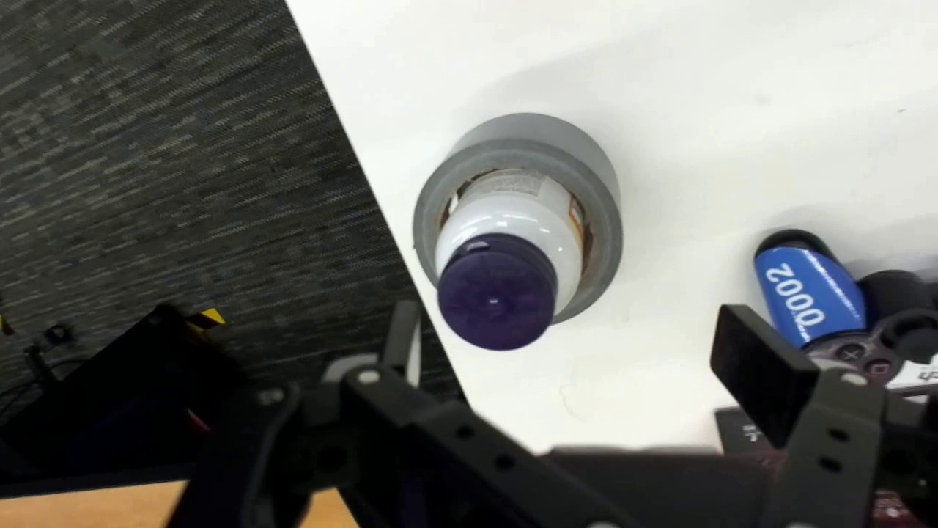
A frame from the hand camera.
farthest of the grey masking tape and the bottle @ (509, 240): The grey masking tape.
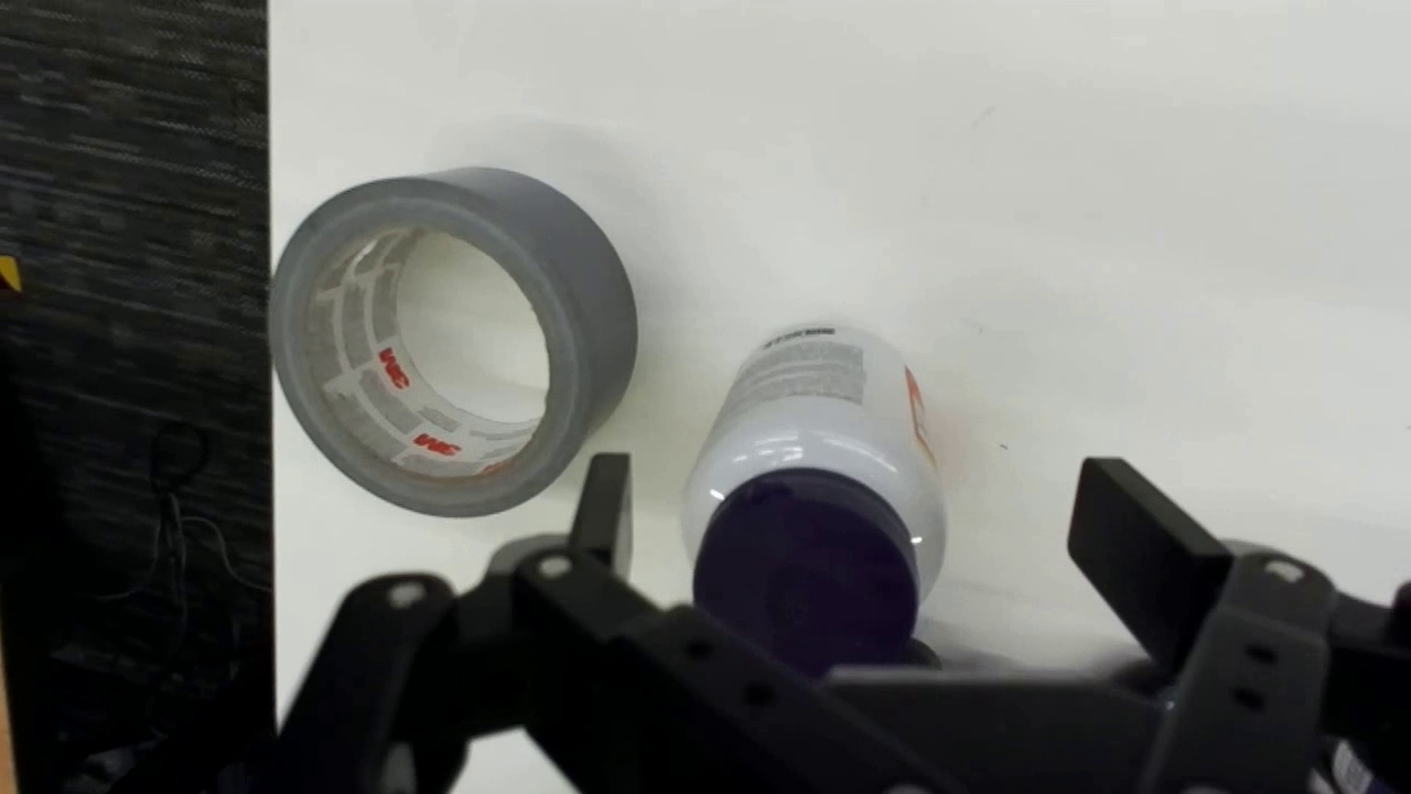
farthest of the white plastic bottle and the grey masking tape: The grey masking tape.
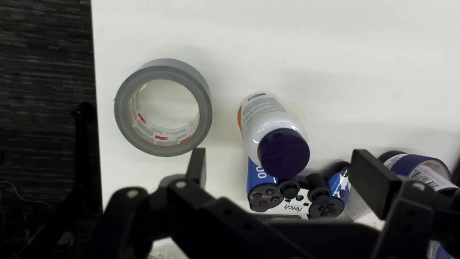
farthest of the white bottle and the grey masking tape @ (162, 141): The grey masking tape.
